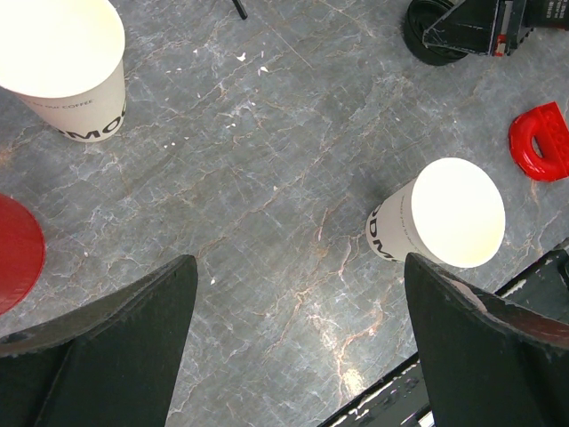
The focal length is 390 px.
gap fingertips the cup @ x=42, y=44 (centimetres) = 22.1
